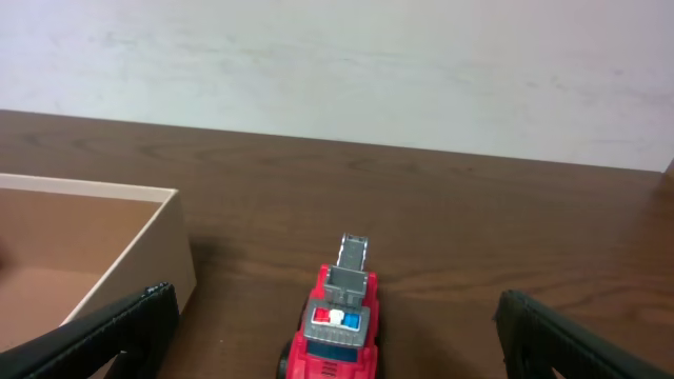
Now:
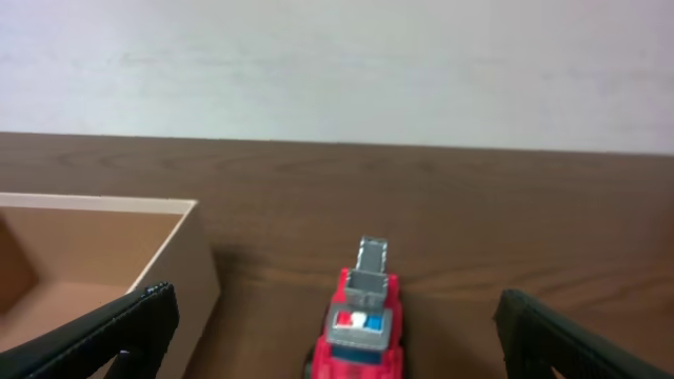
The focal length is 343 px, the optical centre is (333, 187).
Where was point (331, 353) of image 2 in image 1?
[307, 349]
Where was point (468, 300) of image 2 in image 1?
[443, 301]
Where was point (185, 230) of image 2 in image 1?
[164, 219]
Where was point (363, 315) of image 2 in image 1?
[341, 312]
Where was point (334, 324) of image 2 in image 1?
[311, 320]
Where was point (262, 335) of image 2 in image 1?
[238, 328]
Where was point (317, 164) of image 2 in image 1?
[301, 159]
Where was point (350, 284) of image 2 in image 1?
[329, 281]
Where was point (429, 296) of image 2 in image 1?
[405, 295]
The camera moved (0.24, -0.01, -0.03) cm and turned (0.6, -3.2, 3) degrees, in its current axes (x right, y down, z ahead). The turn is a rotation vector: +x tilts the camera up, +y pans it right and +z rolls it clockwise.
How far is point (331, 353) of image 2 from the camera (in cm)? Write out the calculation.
Same point in image 1: (307, 349)
Lens distortion: small
With the camera's turn undone = (307, 349) rotated by (-0.6, 3.2, -3) degrees = (335, 354)
Parallax in x = 335 - 331 = 4 px, too small to triangulate
Estimated depth ≈ 21.6 cm
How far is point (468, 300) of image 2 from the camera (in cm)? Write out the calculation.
Same point in image 1: (443, 301)
Lens distortion: small
With the camera's turn undone = (443, 301) rotated by (-0.6, 3.2, -3) degrees = (471, 301)
Parallax in x = 471 - 468 = 3 px, too small to triangulate
Estimated depth ≈ 31.3 cm
